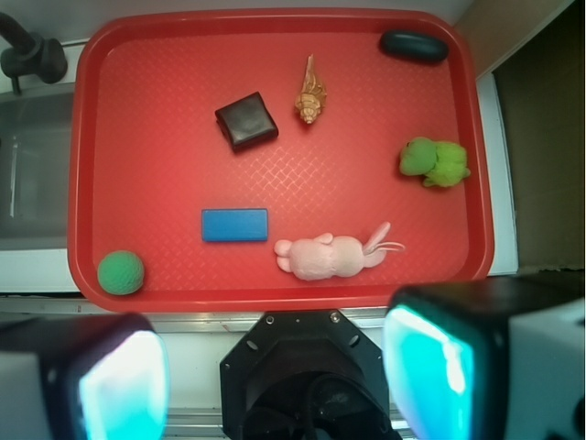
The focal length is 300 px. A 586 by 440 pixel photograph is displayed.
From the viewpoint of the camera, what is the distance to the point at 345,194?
11.93 inches

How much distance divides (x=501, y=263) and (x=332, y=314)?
19.1 centimetres

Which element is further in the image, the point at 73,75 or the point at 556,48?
the point at 73,75

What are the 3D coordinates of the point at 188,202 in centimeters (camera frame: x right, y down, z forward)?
(-9.0, -2.2, 30.0)

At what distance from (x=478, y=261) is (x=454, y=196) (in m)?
0.07

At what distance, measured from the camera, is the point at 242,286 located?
11.62 inches

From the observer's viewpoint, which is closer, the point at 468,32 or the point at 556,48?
the point at 556,48

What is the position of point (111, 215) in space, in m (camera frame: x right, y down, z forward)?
(-0.168, -0.009, 0.298)

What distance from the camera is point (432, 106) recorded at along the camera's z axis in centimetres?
31.2

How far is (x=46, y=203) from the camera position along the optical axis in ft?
0.99

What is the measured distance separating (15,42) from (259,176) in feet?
0.92

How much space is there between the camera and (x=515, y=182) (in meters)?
0.31

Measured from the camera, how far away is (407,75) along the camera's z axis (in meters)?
0.31

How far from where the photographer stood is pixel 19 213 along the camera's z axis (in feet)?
0.99

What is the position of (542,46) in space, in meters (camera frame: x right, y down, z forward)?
(0.257, -0.173, 0.257)

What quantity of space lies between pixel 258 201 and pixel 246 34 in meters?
0.18

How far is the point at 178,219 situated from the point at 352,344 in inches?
8.08

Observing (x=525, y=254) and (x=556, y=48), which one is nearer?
(x=556, y=48)

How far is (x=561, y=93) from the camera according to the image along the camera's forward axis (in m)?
0.24

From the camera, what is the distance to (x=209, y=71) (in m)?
0.31

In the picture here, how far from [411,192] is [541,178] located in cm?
12.7
